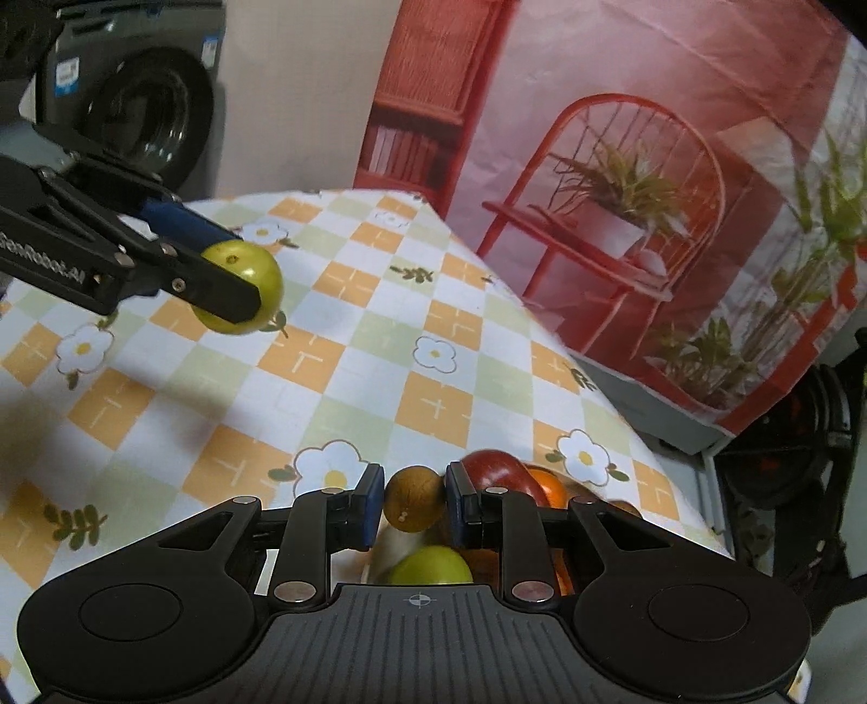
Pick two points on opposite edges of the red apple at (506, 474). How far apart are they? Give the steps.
Physical size ≈ 4.6 cm
Edge pixels: (461, 462), (538, 483)
Size in pixels = √((538 - 461)² + (483 - 462)²) = 80 px
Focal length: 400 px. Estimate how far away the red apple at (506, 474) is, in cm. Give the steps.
Distance = focal length · physical size / size in pixels = 400 · 4.6 / 80 = 23.0 cm
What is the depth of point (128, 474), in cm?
20.9
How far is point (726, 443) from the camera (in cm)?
100.0
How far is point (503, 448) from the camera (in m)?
0.314
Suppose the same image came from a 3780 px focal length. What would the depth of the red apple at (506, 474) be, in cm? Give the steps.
Distance = focal length · physical size / size in pixels = 3780 · 4.6 / 80 = 217.3 cm
